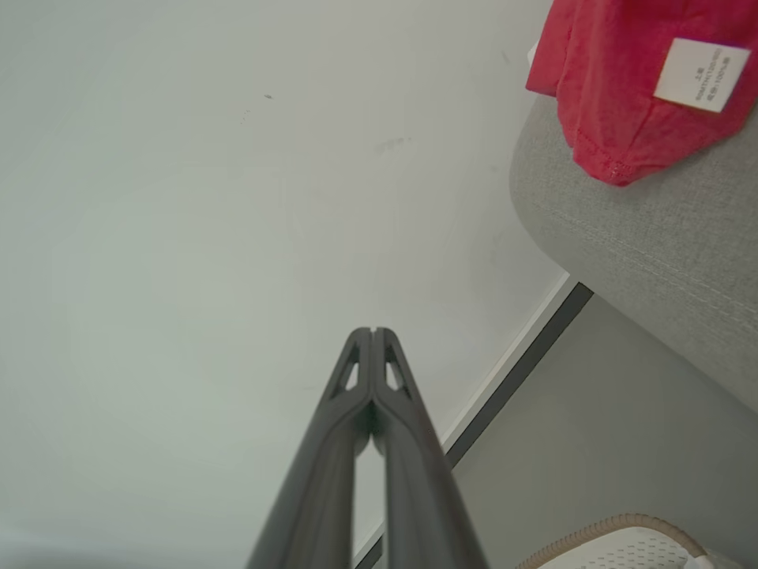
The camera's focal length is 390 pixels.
* **the small white printed label at pixel (703, 65) measured width:** 1.2 inches
